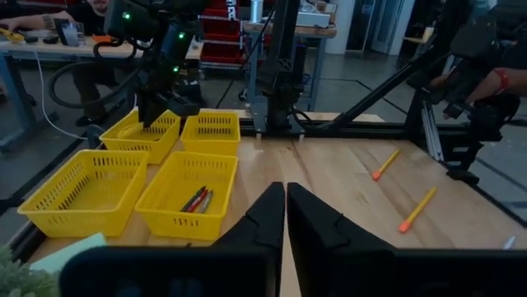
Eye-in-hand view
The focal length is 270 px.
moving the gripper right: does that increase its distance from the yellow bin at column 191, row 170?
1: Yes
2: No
1
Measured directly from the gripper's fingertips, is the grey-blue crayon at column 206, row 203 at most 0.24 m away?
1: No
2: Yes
1
